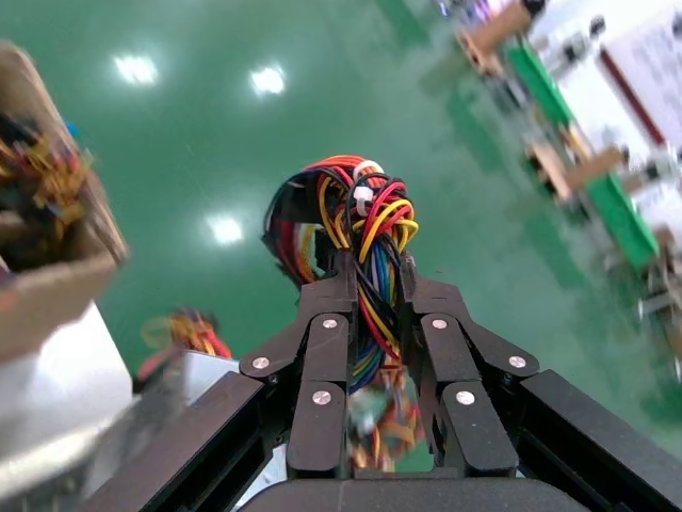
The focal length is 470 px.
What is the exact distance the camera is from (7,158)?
1.441 ft

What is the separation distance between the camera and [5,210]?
444 mm

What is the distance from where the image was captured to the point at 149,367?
46.6cm

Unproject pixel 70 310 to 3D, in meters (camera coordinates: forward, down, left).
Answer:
(0.508, 0.060, 0.296)

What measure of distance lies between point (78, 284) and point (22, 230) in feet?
0.25

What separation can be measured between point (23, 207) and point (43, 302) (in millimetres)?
94

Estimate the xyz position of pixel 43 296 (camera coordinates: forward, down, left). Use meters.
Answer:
(0.429, 0.037, 0.275)

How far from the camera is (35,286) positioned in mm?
402

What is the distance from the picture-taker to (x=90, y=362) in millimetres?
669

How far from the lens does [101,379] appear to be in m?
0.67

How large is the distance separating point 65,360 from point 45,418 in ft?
0.27

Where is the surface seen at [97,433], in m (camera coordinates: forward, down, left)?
(0.444, 0.171, 0.234)

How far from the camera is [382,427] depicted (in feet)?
1.67

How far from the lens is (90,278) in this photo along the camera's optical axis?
0.45 metres

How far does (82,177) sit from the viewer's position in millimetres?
450
